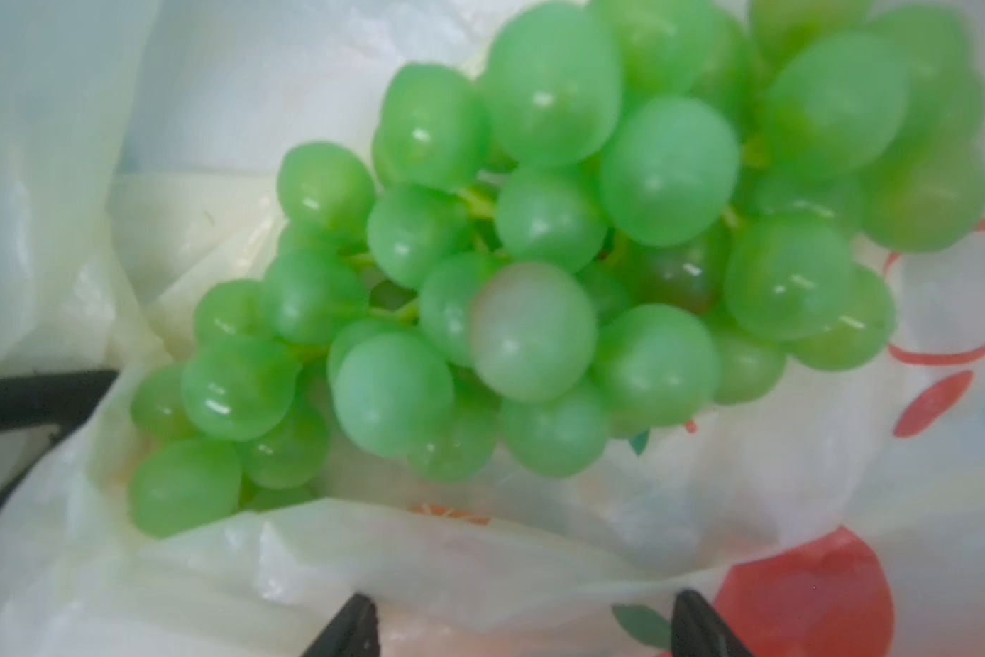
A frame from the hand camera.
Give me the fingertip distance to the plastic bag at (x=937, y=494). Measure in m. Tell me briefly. Roughly 0.099 meters.
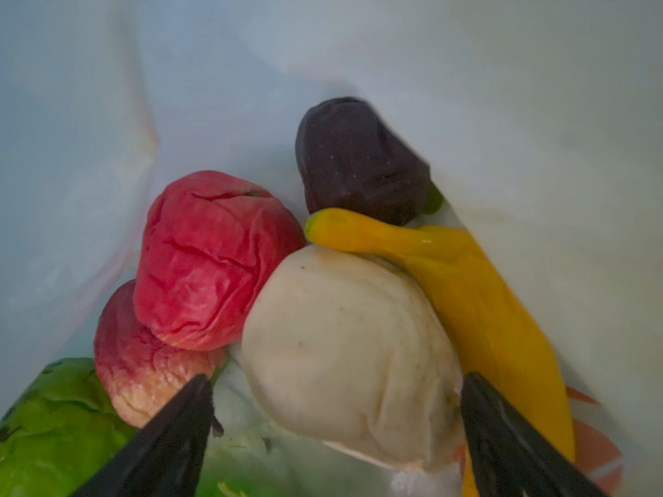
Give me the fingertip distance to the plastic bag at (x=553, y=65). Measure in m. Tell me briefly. Roughly 0.164 meters.
